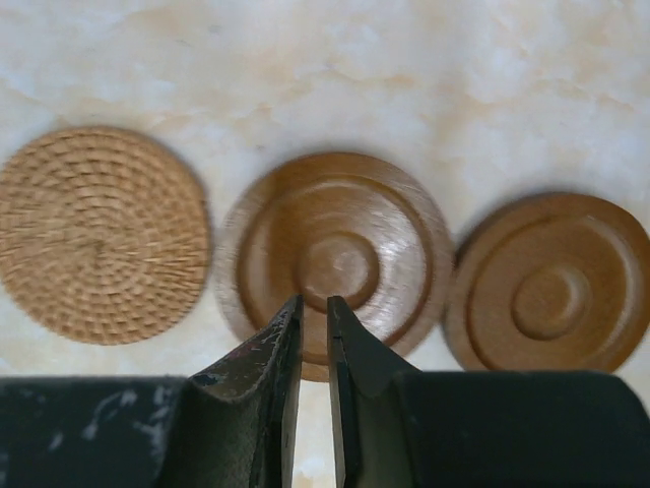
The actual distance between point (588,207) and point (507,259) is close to 0.045 meters.
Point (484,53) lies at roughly 0.175 meters from the camera.
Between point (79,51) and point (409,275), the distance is 0.171 meters.
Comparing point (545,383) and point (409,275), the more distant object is point (409,275).
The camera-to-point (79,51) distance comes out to 0.162 meters.
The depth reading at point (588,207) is 0.185 meters.
